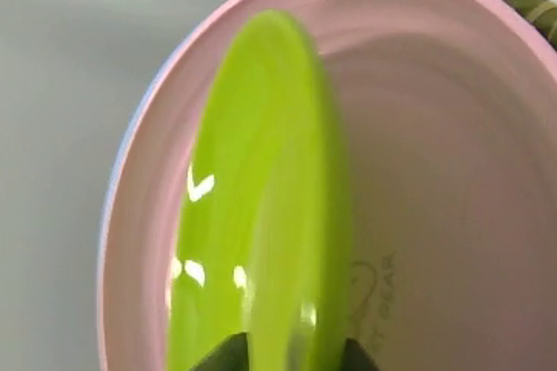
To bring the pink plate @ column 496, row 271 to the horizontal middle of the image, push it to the left.
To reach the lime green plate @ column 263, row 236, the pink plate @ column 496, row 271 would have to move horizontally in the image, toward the left.
